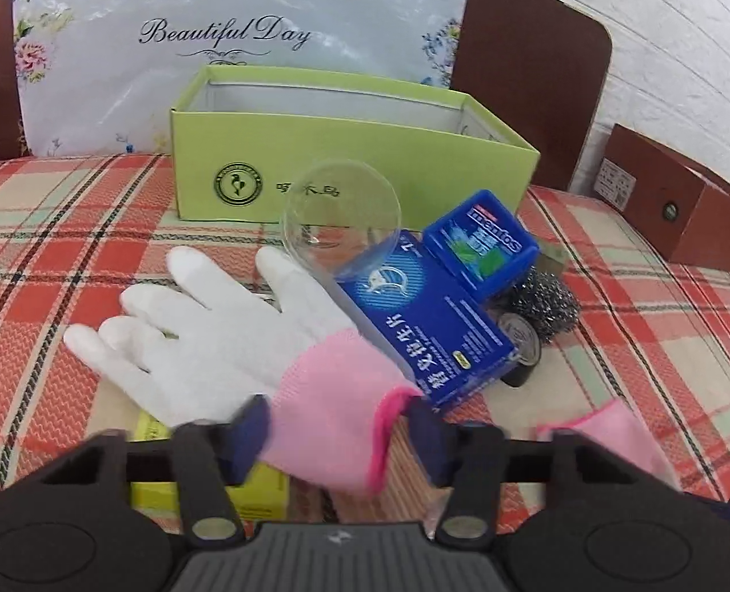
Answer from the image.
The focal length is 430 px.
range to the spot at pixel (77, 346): 182 mm.
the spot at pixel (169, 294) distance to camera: 200 mm.
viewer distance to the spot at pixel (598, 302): 324 mm.
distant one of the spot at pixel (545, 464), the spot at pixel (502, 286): The spot at pixel (502, 286).
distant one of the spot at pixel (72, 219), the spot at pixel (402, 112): The spot at pixel (402, 112).
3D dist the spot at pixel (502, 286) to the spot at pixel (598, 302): 152 mm.
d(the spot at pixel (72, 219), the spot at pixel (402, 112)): 333 mm.
